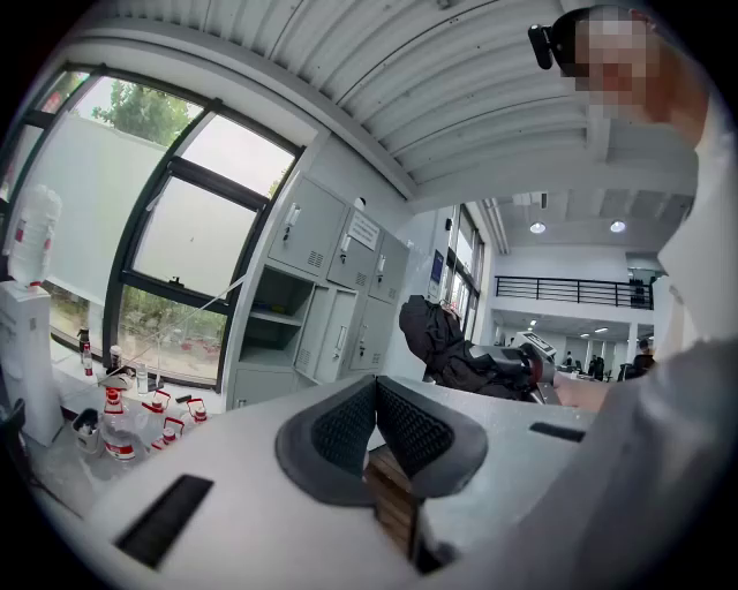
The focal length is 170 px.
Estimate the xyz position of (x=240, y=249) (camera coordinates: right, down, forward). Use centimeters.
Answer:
(-97.3, -32.2, 110.4)

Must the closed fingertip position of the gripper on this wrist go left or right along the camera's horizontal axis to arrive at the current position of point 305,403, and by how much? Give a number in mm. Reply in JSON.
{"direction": "left", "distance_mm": 39}

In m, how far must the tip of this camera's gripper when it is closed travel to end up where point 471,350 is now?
0.153

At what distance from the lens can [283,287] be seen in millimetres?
1056

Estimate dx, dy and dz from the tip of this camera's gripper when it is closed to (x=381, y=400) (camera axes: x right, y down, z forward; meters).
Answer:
(-0.002, 0.013, -0.013)

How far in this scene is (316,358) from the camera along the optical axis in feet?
2.248

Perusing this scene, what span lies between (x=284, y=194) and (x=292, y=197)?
165mm

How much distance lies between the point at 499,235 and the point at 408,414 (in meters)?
6.930

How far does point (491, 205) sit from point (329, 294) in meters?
5.486

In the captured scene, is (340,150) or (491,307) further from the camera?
(491,307)

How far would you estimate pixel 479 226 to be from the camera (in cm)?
469.5

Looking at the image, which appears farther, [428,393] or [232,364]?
[232,364]

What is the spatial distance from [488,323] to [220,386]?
6.602 meters

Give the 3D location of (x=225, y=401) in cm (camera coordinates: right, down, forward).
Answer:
(-61.8, 46.5, 53.9)

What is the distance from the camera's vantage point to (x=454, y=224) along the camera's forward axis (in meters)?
3.557

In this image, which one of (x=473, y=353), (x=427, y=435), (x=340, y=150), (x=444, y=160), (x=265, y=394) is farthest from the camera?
(x=444, y=160)

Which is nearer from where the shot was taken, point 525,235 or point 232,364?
point 232,364

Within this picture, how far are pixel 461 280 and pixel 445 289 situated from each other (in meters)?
1.068

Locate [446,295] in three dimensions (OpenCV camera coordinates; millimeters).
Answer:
(1580, 63, 3456)

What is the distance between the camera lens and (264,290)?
980 millimetres

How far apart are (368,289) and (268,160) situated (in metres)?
1.426

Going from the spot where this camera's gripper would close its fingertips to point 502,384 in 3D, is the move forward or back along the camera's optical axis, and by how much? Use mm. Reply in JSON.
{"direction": "forward", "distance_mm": 64}

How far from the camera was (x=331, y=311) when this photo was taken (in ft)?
2.364

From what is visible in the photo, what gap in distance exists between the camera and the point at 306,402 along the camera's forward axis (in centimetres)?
7.2

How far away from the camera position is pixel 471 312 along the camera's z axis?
473.5 centimetres

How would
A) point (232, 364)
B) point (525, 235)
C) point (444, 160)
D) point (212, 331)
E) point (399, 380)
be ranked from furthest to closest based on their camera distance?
1. point (525, 235)
2. point (444, 160)
3. point (212, 331)
4. point (232, 364)
5. point (399, 380)

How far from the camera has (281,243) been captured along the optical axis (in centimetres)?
68.0
